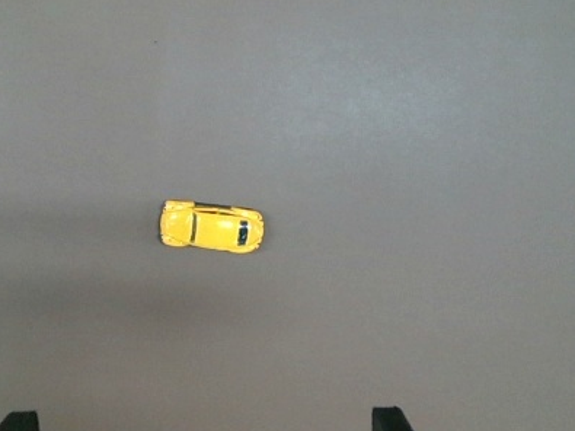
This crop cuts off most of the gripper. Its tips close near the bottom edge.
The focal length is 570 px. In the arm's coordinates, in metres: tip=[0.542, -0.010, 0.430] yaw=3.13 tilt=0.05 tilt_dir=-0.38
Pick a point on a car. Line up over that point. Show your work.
Car: at (220, 227)
Going straight down, the gripper lands at: (248, 232)
Error right in the picture ≈ -0.027 m
Error up in the picture ≈ 0.006 m
Picture right, in the arm's axes = (cos(yaw), sin(yaw)) = (cos(3.13), sin(3.13)) = (-1.000, 0.012)
Picture up, in the arm's axes = (-sin(yaw), cos(yaw)) = (-0.012, -1.000)
Move = error right × picture right + error up × picture up = -0.027 × (-1.000, 0.012) + 0.006 × (-0.012, -1.000) = (0.027, -0.006) m
New position = tip + move = (0.542, -0.010) + (0.027, -0.006) = (0.569, -0.016) m
Distance to move = √(0.027² + (-0.006)²) = 0.028 m
Lined up before the move (within 0.02 m)? 0.028 ≥ 0.02, so no
